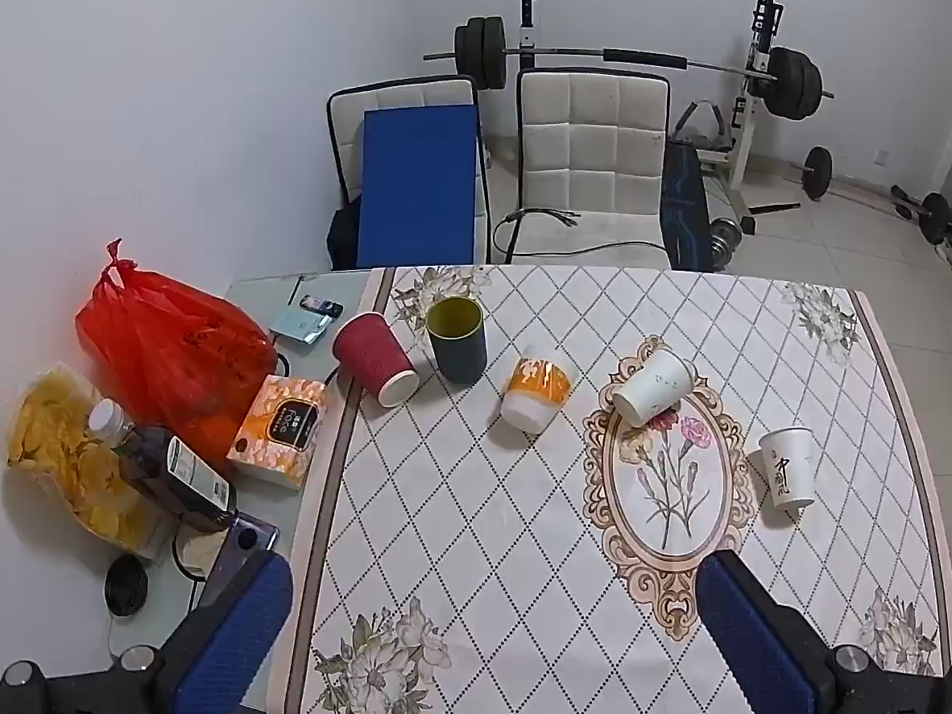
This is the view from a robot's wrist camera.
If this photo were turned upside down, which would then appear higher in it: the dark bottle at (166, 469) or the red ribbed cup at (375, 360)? the dark bottle
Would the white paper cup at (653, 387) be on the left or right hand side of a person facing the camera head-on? left
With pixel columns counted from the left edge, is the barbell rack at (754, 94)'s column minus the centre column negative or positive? positive
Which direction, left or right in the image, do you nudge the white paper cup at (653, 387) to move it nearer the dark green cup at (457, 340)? left
